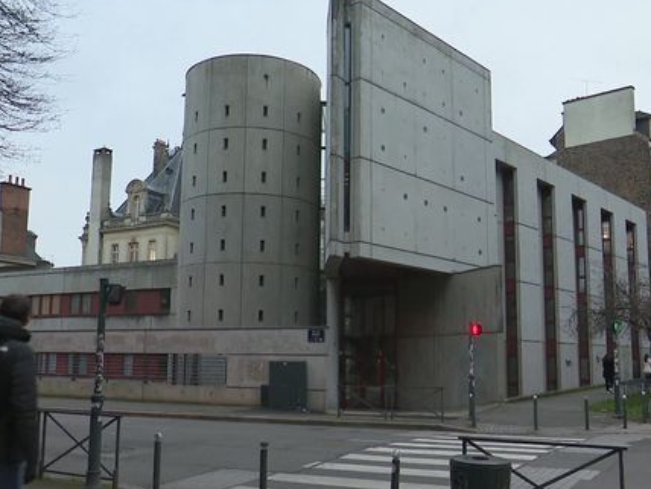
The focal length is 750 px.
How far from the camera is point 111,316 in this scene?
128 feet

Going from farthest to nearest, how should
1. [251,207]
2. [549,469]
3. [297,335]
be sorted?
[251,207] > [297,335] > [549,469]

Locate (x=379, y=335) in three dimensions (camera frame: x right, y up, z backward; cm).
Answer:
(209, -355, -2903)

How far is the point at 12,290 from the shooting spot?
42980mm

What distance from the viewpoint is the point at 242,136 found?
32135mm

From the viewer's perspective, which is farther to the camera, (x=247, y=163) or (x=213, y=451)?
(x=247, y=163)

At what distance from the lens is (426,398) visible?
90.2ft

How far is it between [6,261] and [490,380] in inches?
1591

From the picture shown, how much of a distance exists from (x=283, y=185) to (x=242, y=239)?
3.06 metres

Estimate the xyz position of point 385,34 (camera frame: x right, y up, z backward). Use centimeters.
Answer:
(208, 727, -2620)

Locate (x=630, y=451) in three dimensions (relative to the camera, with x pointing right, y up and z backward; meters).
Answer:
(5.89, -4.00, -14.43)

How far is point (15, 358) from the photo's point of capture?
4534 mm

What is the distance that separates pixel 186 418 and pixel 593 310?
1979cm

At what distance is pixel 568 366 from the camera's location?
36224 mm

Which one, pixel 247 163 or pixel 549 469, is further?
pixel 247 163

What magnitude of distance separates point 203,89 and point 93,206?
33686 millimetres

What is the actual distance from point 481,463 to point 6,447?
12.0ft

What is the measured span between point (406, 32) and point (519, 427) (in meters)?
14.6

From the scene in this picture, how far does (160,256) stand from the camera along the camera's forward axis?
5887 centimetres

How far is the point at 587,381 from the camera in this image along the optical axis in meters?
38.4

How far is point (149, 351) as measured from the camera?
2989cm

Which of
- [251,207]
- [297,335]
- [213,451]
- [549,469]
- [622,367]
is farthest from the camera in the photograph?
[622,367]

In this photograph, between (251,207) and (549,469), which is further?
(251,207)
